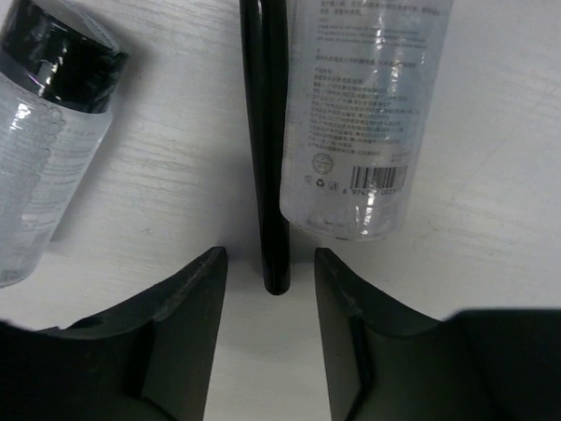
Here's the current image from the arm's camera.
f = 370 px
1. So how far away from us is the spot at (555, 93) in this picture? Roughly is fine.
12 cm
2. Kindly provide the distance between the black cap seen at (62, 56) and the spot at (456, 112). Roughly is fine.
12 cm
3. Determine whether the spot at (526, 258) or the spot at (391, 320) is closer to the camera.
the spot at (391, 320)
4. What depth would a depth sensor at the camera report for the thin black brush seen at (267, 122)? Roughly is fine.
12 cm
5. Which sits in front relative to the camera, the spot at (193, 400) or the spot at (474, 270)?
the spot at (193, 400)
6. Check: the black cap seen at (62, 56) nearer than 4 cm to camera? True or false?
false
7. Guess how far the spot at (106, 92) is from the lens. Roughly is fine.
10 cm
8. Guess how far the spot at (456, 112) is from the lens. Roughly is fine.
13 cm
